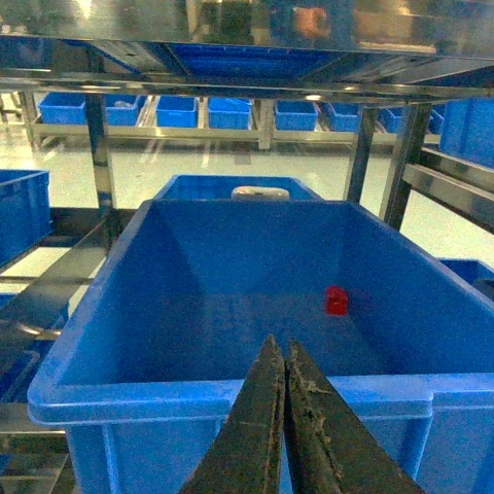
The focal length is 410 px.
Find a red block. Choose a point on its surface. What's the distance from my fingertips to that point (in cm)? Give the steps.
Where the fingertips would meet: at (278, 347), depth: about 10.1 cm
Red block: at (337, 301), depth: about 66.4 cm
Forward = object depth - fingertip depth = 66.4 - 10.1 = 56.3 cm
Right of the fingertips: about 14.5 cm
Down from the fingertips: about 5.3 cm
Distance = sqrt(forward^2 + right^2 + down^2) = sqrt(56.3^2 + 14.5^2 + 5.3^2) = 58.4 cm
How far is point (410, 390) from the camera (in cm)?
24.3
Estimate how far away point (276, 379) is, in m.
0.080
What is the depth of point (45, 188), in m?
1.063
